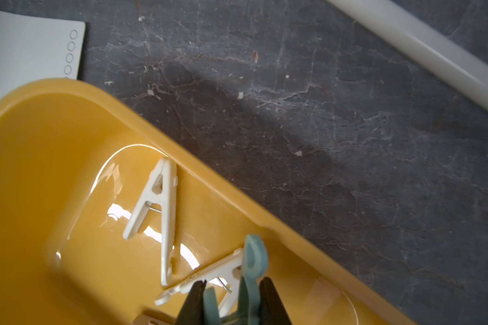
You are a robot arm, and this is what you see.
### Can you confirm the yellow tray at (x=47, y=286) lies to the right of the end effector?
No.

### Robot self-check: advance 3.5 inches in gripper direction; still short of the yellow tray at (x=47, y=286)?
No.

